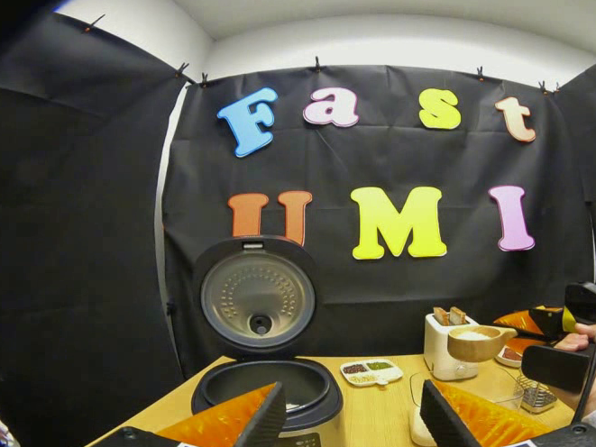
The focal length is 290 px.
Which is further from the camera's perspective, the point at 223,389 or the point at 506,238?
the point at 506,238

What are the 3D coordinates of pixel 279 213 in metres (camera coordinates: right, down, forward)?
(-0.063, -0.041, 0.996)

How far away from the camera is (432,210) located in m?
0.903

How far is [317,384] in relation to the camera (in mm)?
362

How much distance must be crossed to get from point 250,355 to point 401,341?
0.607 metres

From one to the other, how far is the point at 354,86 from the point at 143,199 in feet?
3.069

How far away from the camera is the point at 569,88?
737 mm

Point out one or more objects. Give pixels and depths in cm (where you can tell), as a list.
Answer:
- rice cooker (318,434): 24.9 cm
- toaster (442,349)
- small divided dish (371,373): 60.9 cm

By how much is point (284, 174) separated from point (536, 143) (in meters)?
0.989

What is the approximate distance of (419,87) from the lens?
0.986 metres

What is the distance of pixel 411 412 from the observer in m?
0.388

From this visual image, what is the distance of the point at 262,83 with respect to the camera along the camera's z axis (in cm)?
112.4

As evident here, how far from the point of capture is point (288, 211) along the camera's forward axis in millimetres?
990

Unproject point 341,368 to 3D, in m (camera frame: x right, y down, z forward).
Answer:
(0.101, 0.437, 0.674)

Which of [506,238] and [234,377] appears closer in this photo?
[234,377]

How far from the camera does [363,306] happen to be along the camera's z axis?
34.79 inches

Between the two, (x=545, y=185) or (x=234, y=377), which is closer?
(x=234, y=377)

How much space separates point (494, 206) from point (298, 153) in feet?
2.399
